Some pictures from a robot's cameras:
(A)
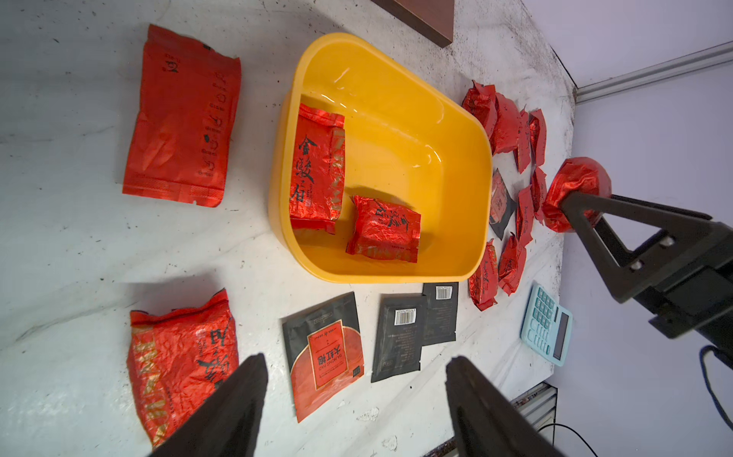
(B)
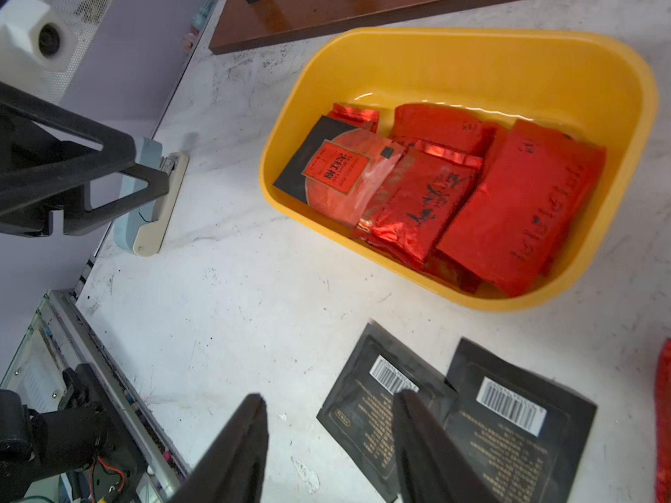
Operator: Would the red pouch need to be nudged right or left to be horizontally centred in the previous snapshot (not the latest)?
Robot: right
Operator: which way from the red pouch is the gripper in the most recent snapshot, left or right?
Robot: left
